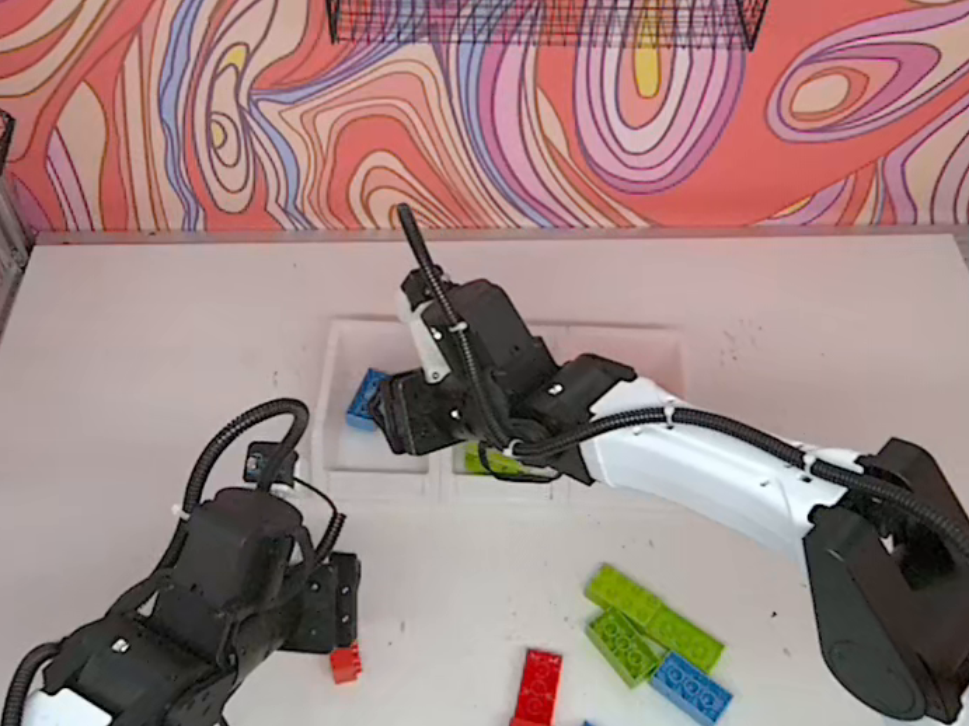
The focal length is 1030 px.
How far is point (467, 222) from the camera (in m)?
1.277
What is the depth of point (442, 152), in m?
1.204
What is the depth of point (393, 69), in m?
1.113
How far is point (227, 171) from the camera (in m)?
1.209
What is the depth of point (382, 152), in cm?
120.4
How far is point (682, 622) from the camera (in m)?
0.921
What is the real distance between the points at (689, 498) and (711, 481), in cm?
3.1
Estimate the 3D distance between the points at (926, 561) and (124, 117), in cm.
93.9
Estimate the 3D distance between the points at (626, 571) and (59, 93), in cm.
78.7
